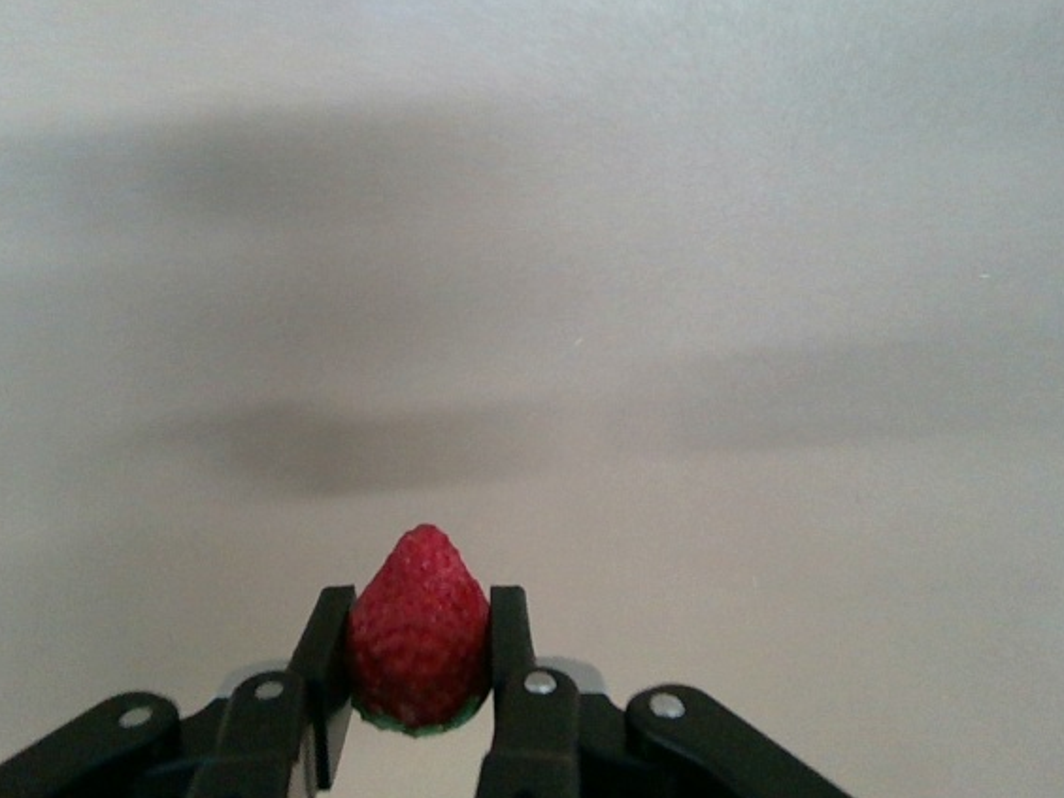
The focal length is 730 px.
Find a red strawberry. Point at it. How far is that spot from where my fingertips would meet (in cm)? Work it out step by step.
Where the fingertips would meet: pixel (422, 623), depth ≈ 16.4 cm
Red strawberry: pixel (417, 619), depth ≈ 13.5 cm
Forward = object depth - fingertip depth = 13.5 - 16.4 = -2.9 cm
Right of the fingertips ≈ 0.1 cm
Down from the fingertips ≈ -1.1 cm
Total distance = √(forward² + right² + down²) = √((-2.9)² + 0.1² + (-1.1)²) = 3.1 cm
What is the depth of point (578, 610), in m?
0.289
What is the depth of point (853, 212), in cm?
22.7
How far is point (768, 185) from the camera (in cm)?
22.3
